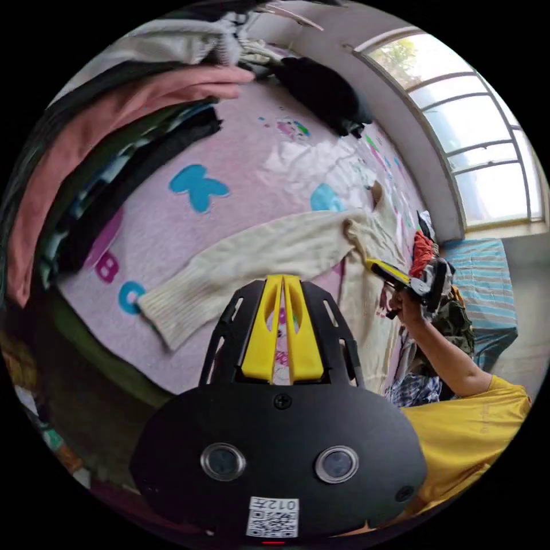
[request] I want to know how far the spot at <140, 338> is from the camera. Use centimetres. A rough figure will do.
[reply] It's roughly 20 cm from the lens.
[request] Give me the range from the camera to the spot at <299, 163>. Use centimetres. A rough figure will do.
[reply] Somewhere near 39 cm.
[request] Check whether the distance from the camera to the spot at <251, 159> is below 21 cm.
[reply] No
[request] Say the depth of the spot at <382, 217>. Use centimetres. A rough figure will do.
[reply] Close to 57 cm.
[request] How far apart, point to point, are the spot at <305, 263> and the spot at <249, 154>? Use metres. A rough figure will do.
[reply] About 0.30 m apart.
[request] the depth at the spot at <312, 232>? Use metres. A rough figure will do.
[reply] It's 0.38 m away.
